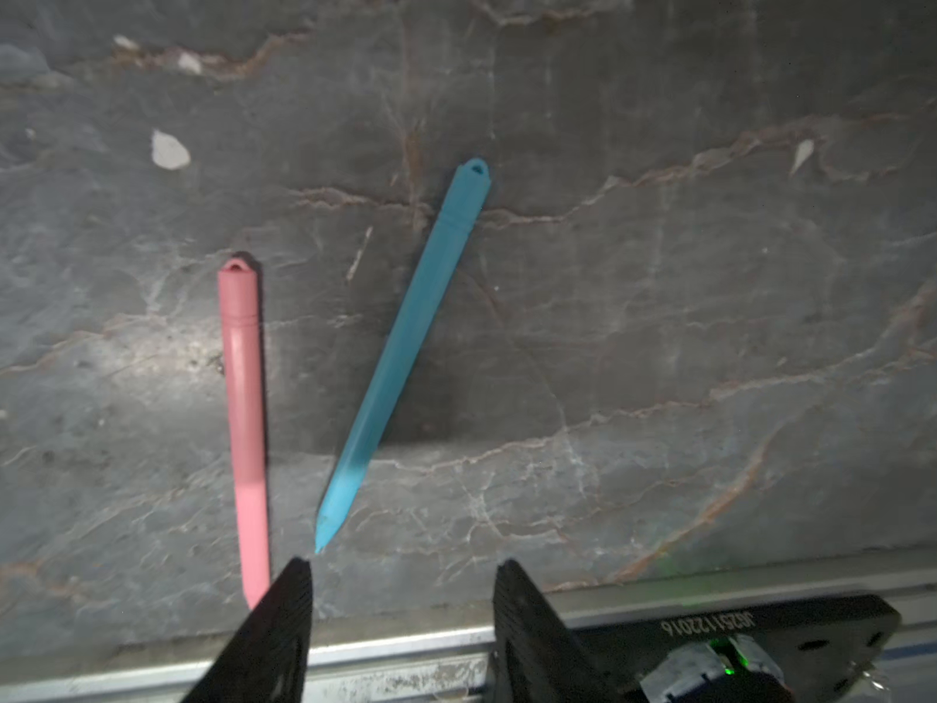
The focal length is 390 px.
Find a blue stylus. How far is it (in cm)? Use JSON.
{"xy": [471, 184], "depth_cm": 9.2}
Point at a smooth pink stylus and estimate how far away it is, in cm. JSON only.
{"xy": [236, 274], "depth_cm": 9.4}
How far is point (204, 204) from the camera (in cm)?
9.0
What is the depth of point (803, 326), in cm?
12.6
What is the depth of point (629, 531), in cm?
15.4
